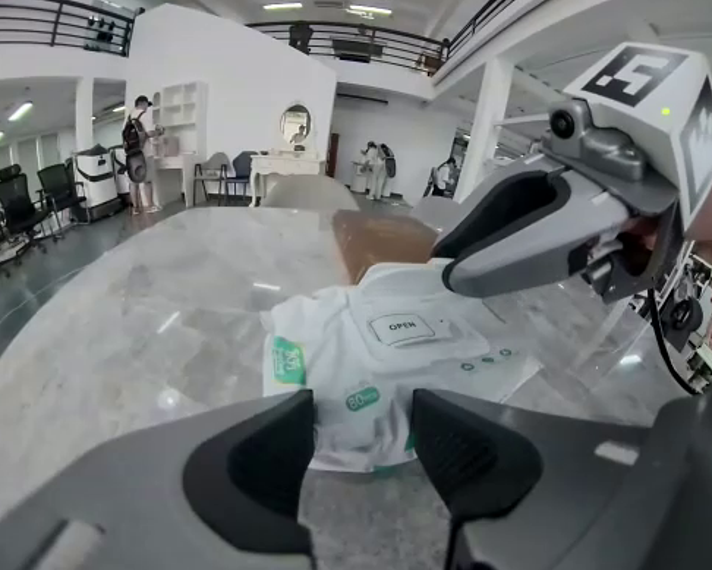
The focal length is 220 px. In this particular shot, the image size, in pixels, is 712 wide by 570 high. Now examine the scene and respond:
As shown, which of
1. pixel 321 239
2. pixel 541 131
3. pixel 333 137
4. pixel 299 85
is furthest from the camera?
pixel 333 137

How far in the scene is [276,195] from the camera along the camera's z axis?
2.230 ft

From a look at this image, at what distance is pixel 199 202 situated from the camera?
9.923 feet

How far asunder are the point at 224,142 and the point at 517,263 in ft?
13.24

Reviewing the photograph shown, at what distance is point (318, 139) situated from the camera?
2.85 meters

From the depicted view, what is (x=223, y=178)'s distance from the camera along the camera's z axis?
2.83m

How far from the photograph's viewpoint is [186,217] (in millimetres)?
386

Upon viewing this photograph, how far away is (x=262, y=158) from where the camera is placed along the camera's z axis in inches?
103.68

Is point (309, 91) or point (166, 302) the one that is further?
point (309, 91)

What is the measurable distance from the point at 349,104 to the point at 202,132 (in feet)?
10.50

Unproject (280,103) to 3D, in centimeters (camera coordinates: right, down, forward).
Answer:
(-109.4, -259.2, 254.6)

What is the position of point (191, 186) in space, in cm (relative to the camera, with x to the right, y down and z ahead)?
(-250.4, -148.4, 275.4)

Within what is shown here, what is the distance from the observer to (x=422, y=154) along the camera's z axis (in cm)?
484.7

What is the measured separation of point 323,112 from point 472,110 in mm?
3456

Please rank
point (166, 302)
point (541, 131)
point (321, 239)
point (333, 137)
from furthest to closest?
point (333, 137) > point (541, 131) > point (321, 239) > point (166, 302)

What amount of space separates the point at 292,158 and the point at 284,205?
8.273ft

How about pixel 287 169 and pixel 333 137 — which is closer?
pixel 287 169

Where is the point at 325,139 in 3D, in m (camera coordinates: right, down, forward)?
(-0.445, -2.097, 2.845)

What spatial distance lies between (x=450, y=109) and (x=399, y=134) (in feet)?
4.43

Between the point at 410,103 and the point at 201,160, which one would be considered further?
the point at 410,103

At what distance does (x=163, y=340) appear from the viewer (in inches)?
5.87

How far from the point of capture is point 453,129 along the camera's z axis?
4455 millimetres

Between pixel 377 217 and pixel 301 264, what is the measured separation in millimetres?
171
